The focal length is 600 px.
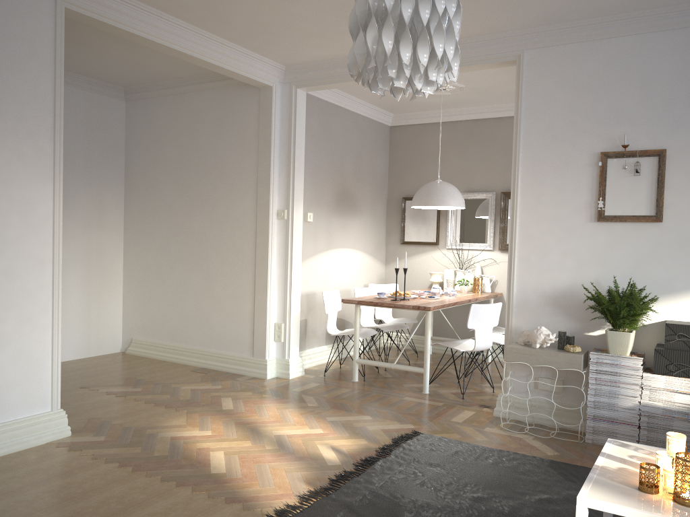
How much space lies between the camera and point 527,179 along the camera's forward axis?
4.29 metres

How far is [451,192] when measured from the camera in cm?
568

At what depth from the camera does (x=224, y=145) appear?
18.4 feet

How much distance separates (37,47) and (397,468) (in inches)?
125

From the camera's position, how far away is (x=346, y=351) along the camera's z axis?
21.4ft

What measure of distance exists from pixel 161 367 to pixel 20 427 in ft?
7.53

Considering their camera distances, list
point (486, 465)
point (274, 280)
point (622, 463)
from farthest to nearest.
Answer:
point (274, 280), point (486, 465), point (622, 463)

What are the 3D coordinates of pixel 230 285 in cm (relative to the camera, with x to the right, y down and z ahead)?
(-107, 17, 561)

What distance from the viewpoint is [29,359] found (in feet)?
11.5

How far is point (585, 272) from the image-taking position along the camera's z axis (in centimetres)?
411

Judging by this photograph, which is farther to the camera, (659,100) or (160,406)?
(160,406)

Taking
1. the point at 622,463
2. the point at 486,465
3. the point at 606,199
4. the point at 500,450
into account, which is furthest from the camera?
the point at 606,199

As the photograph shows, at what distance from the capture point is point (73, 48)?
495 cm

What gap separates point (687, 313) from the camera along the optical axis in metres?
3.79

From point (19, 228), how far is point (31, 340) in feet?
2.17

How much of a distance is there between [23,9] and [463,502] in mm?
3562

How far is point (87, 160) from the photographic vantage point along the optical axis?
597 cm

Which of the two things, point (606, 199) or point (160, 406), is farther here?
point (160, 406)

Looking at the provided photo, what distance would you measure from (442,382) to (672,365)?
2.19 m

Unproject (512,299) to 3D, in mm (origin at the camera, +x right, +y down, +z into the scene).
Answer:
(1221, 233, 4357)

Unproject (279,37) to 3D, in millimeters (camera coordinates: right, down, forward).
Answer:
(-497, -1745, 4516)

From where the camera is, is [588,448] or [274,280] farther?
[274,280]

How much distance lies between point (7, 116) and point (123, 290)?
3.30 metres
